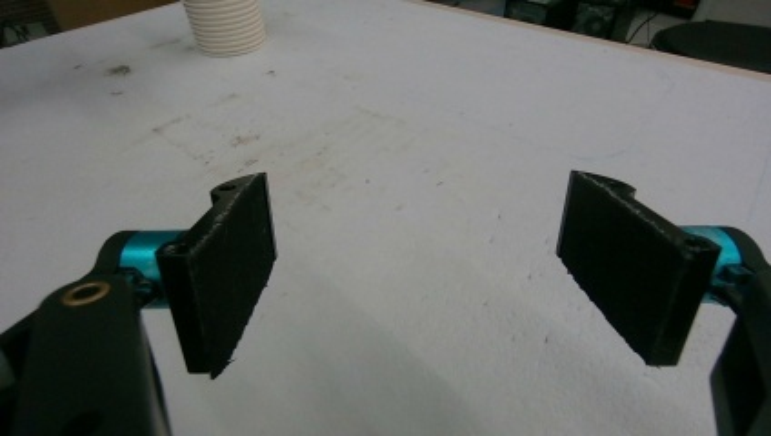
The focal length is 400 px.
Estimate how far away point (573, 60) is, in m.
0.36
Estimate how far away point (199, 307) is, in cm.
7.4
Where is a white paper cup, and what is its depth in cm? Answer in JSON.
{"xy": [226, 20], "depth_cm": 38.3}
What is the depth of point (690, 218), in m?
0.21
